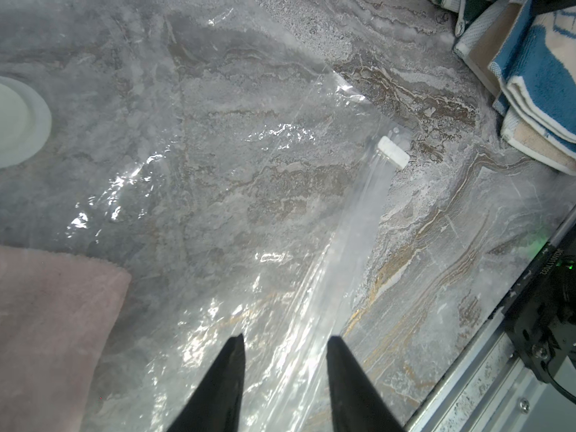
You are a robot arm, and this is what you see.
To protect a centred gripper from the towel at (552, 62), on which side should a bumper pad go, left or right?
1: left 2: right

2

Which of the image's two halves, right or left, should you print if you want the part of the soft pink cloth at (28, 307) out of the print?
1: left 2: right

2

